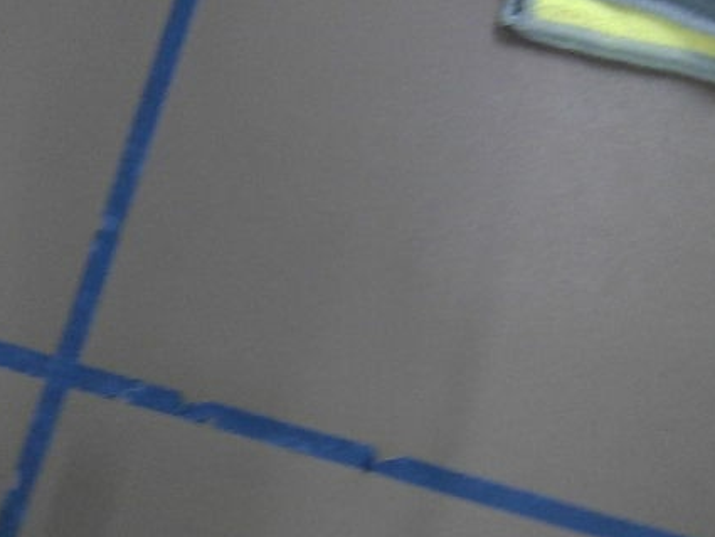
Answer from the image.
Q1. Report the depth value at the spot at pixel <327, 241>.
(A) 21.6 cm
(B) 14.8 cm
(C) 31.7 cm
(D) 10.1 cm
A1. C

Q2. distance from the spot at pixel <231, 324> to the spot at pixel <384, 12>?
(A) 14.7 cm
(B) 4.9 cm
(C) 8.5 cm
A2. A

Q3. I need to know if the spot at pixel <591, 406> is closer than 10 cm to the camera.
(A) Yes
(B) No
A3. B

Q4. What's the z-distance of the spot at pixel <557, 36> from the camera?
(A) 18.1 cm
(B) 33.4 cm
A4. B

